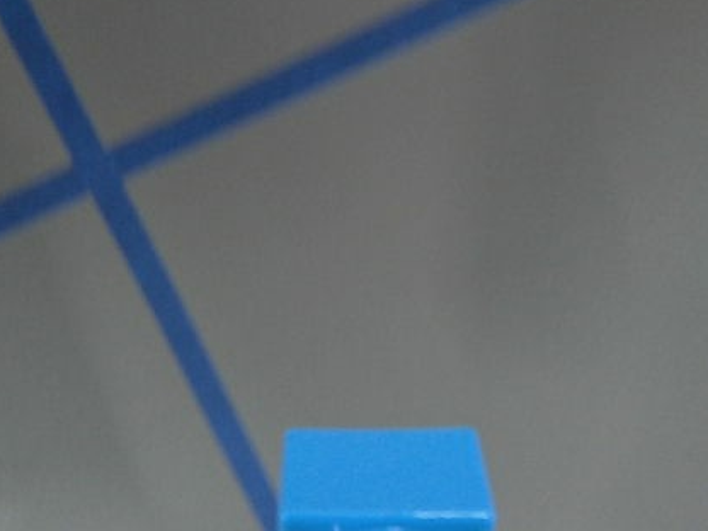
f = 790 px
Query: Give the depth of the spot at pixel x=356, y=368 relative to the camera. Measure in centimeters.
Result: I'd estimate 27.0 centimeters.
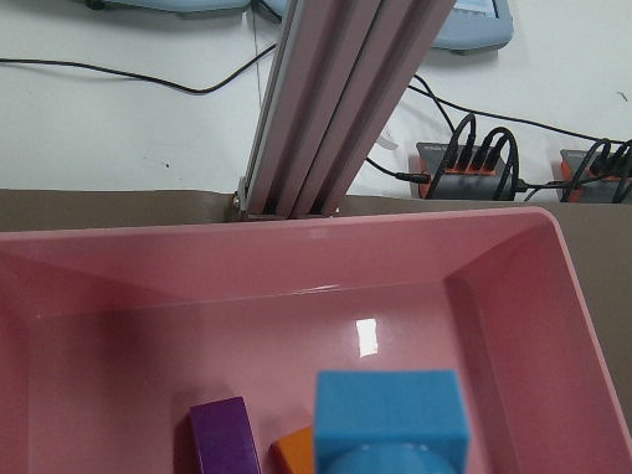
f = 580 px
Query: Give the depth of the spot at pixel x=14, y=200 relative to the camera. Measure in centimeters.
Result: I'd estimate 38.7 centimeters.
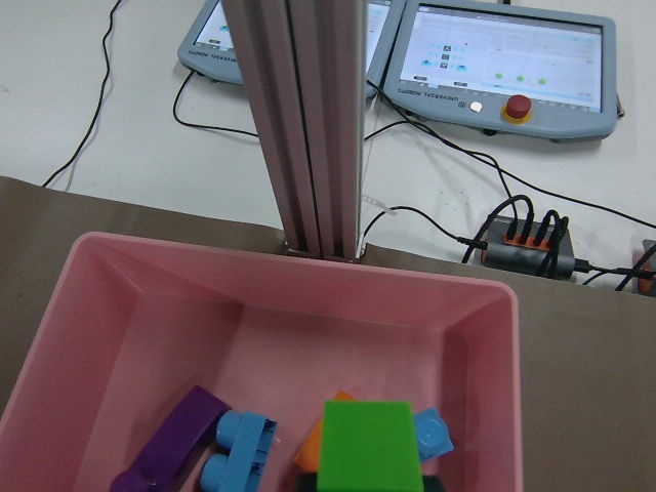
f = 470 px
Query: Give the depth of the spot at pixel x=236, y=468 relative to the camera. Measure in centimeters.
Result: I'd estimate 34.6 centimeters.
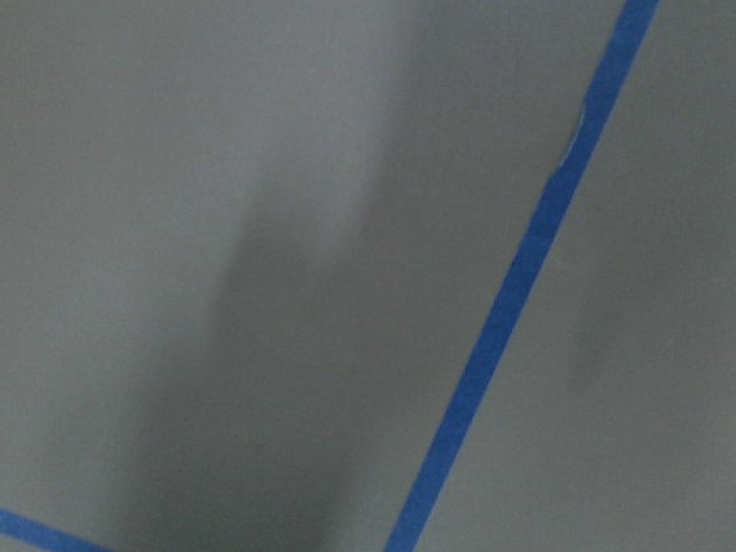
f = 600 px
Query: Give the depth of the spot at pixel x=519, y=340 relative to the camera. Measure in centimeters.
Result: I'd estimate 21.5 centimeters.
